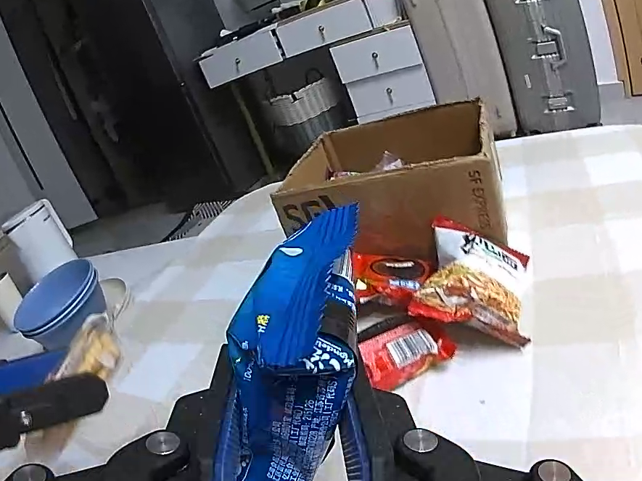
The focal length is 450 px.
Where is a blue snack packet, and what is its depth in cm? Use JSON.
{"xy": [293, 328], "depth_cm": 11.0}
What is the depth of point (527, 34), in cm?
132.6
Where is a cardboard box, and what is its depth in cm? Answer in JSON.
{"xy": [450, 177], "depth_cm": 31.8}
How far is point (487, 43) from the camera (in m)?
1.412
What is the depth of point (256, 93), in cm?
200.9
